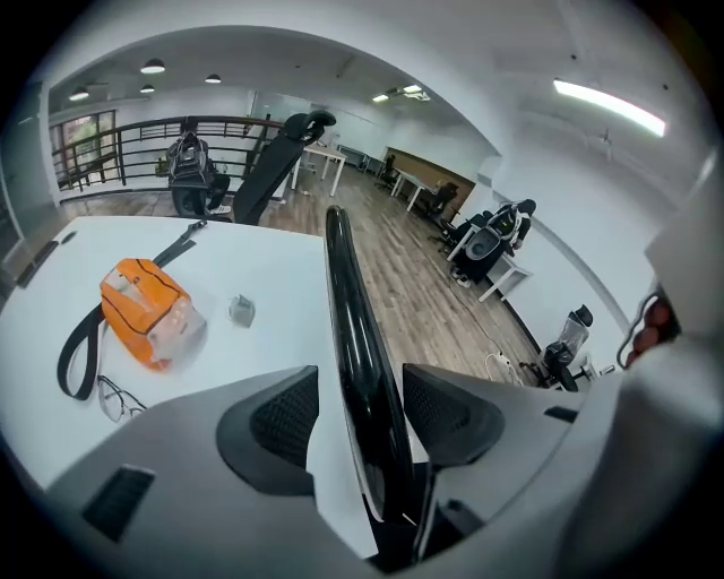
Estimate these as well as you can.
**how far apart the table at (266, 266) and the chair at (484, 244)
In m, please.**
2.40

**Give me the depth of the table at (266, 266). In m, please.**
0.30

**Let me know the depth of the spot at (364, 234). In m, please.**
2.30

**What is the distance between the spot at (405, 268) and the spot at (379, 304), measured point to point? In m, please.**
0.79

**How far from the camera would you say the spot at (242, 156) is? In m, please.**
1.83

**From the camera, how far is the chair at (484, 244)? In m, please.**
1.87

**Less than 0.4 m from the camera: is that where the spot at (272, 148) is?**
No.

